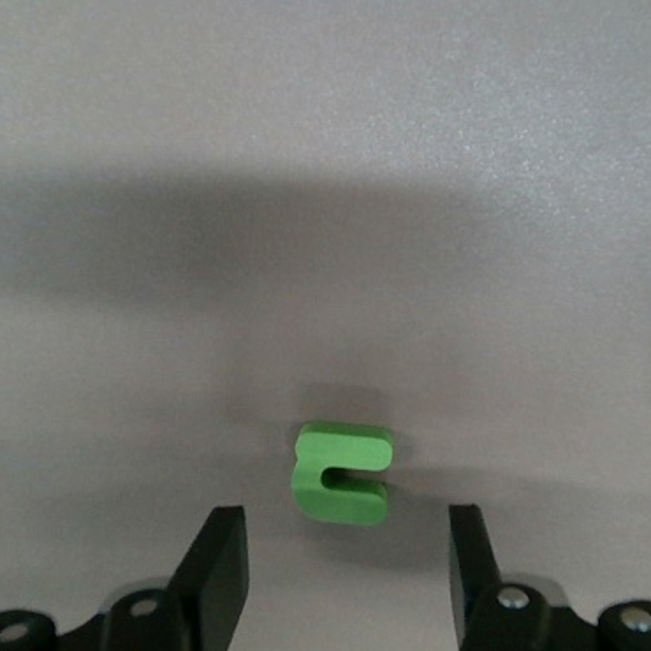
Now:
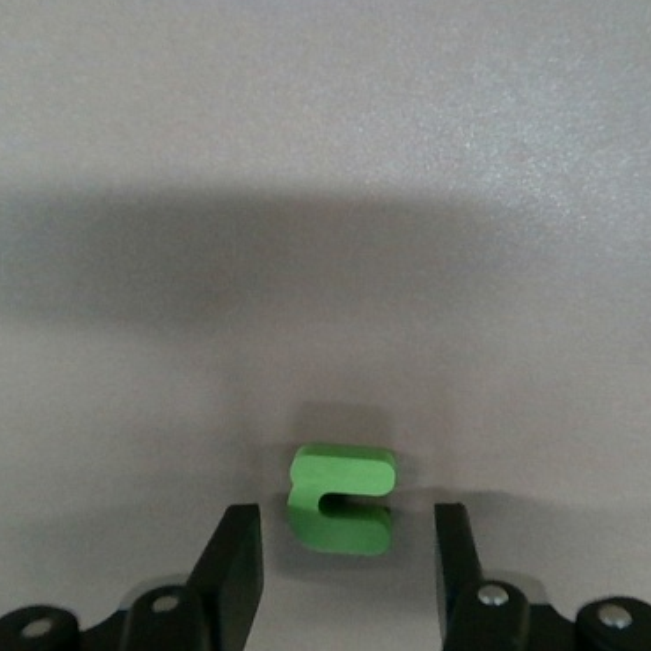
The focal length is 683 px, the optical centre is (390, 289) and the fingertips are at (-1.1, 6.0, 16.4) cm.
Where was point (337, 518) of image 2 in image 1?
[338, 491]
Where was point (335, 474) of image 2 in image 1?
[336, 449]
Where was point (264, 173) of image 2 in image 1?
[277, 169]
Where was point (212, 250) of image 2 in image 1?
[225, 239]
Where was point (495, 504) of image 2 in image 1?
[483, 480]
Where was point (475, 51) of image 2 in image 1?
[476, 60]
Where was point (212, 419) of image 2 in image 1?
[222, 396]
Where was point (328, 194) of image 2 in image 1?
[335, 190]
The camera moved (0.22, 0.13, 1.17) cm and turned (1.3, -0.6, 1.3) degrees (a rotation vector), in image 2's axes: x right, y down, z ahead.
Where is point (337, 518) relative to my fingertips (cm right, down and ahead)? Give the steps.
Match in image 1: (338, 491)
Lens distortion: small
Without the rotation = (338, 491) rotated by (-1.3, 0.6, -1.3) degrees = (350, 509)
Shift in x = 350 - 337 = 13 px
Pixels from centre = 350 - 390 = -40 px
Depth = (focal length * move right - pixels from centre * move ahead) / shift = (683 * 0.22 - (-40) * 1.17) / 13 = (150.26 - (-46.8)) / 13 = 197.06 / 13 = 15.2 cm
Right of the camera = (x - centre x) * depth / focal length = (337 - 390) * 15.2 / 683 = -1.2 cm
Down from the camera = (y - centre y) * depth / focal length = (518 - 289) * 15.2 / 683 = 5.1 cm
Offset = (right, down, depth) - fingertips = (-1.2, 5.1, 15.2) - (-1.1, 6.0, 16.4) = (-0.1, -0.9, -1.2) cm
Would the fingertips close on that exact spot? yes
